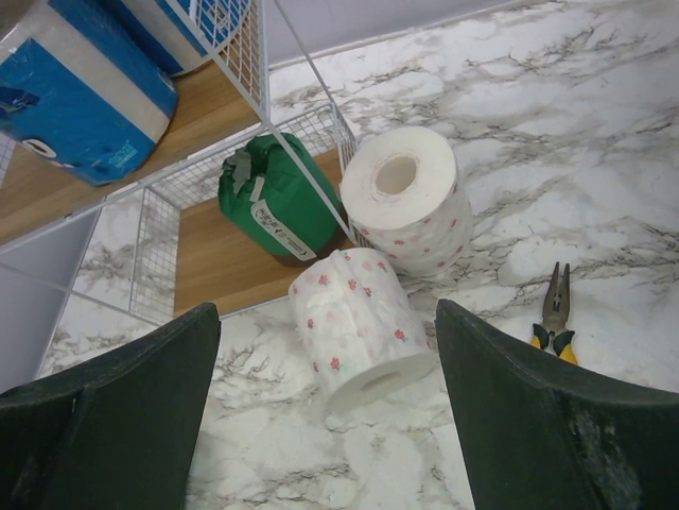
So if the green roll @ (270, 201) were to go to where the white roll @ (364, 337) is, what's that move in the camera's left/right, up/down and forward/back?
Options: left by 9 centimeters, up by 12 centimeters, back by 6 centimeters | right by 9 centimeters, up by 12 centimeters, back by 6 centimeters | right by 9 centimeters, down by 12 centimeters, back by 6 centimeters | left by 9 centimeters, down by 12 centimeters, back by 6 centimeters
right by 9 centimeters, down by 12 centimeters, back by 6 centimeters

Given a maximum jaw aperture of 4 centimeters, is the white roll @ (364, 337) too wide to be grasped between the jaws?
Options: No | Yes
Yes

